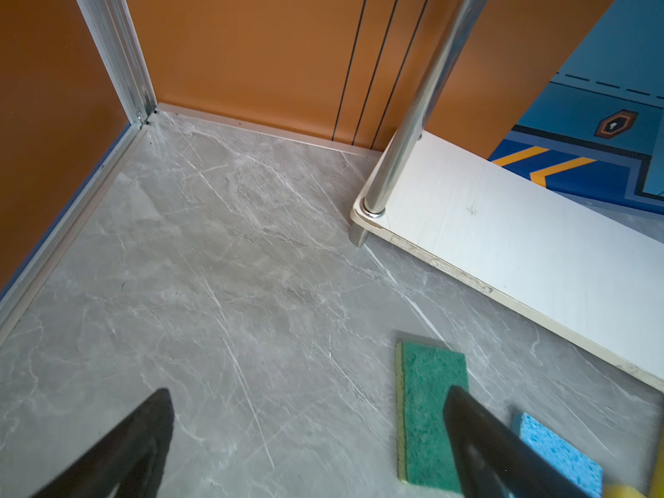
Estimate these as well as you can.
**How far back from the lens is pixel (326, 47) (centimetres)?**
Its depth is about 39.0 centimetres.

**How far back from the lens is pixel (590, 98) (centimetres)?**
Its depth is about 43.0 centimetres.

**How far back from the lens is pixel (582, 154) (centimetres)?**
Its depth is about 50.3 centimetres.

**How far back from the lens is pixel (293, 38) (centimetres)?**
Its depth is about 38.4 centimetres.

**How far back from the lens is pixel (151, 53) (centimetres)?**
Its depth is about 40.7 centimetres.

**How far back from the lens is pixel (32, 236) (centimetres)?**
Its depth is about 29.0 centimetres.

